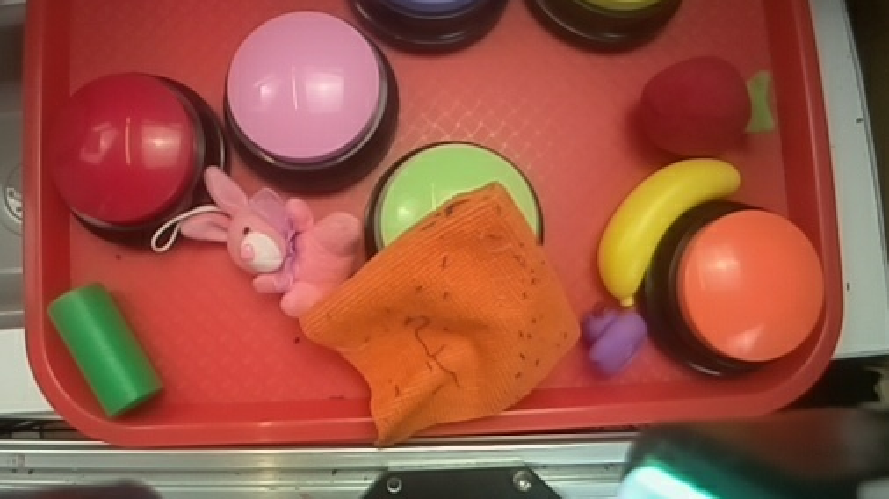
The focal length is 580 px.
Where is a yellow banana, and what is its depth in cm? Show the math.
Location: (659, 218)
Opposite edges: (602, 280), (712, 159)
Size in the image = sqrt((712 - 602)**2 + (280 - 159)**2) = 164 px
Physical size ~ 7.9 cm
Depth = focal length * physical size / size in the image = 580 * 7.9 / 164 = 27.9 cm
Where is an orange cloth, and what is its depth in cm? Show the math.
Location: (454, 311)
Opposite edges: (368, 382), (546, 257)
Size in the image = sqrt((546 - 368)**2 + (382 - 257)**2) = 218 px
Physical size ~ 9.7 cm
Depth = focal length * physical size / size in the image = 580 * 9.7 / 218 = 25.8 cm
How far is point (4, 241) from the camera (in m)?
0.293
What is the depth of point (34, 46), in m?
0.277
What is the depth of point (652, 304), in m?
0.274
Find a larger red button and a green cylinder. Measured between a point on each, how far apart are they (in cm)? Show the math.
Larger red button: at (123, 148), depth ~ 25.9 cm
Green cylinder: at (106, 348), depth ~ 26.9 cm
Offset in the image plane ~ 9.3 cm
Depth offset = 26.9 - 25.9 = 1.0 cm
Distance = sqrt(offset in the image plane**2 + depth offset**2) = sqrt(9.3**2 + 1.0**2) = 9.4 cm
